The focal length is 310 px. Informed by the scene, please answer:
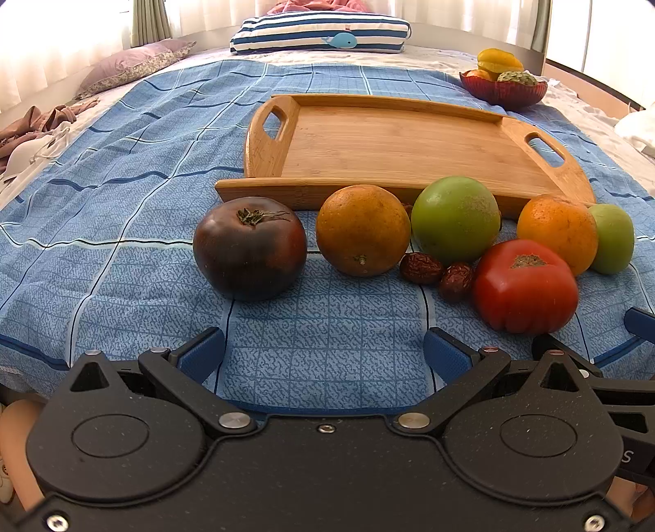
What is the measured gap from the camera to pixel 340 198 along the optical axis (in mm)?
159

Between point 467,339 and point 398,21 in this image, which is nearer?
point 467,339

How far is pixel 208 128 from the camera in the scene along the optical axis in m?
0.337

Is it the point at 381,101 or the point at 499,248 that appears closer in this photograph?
the point at 499,248

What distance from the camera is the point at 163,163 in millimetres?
284

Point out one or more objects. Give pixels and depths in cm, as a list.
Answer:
- bare wooden tray [393,143]: 30.3 cm
- red tomato [526,286]: 12.8 cm
- dark tomato [250,247]: 14.5 cm
- blue checked bedspread [123,253]: 18.3 cm
- green apple [455,219]: 16.3 cm

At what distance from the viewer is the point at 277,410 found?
4.81 inches

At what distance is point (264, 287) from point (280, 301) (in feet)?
0.054

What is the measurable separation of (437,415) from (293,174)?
8.92 inches

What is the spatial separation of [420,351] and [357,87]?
50.7 centimetres

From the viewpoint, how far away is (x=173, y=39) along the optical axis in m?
1.268

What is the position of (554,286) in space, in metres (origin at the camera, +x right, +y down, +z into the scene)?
(0.115, 0.015, 0.123)

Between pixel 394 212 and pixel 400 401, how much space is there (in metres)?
0.094

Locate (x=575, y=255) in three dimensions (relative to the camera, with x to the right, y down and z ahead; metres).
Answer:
(0.158, -0.001, 0.147)

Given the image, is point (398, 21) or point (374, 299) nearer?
point (374, 299)

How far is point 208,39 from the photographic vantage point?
1317 millimetres

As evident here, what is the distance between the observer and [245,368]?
0.134m

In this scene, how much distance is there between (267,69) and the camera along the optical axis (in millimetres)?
575
